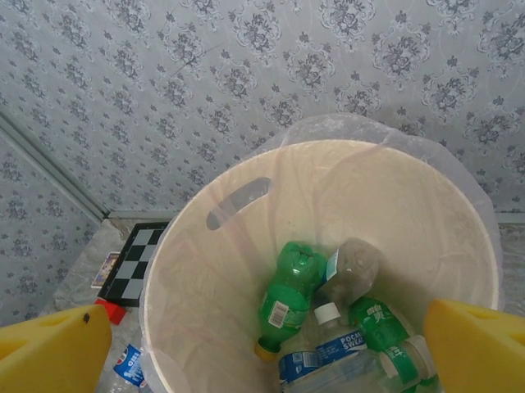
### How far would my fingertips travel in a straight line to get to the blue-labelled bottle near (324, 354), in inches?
Around 13.4 inches.

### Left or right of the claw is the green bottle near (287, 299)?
Right.

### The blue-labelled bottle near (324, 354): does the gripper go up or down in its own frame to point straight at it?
Down.

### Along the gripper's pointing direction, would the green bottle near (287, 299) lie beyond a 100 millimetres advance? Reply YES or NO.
YES.

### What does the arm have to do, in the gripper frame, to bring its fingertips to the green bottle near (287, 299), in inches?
Right: 1.2 inches / down: 8.3 inches / forward: 9.2 inches.

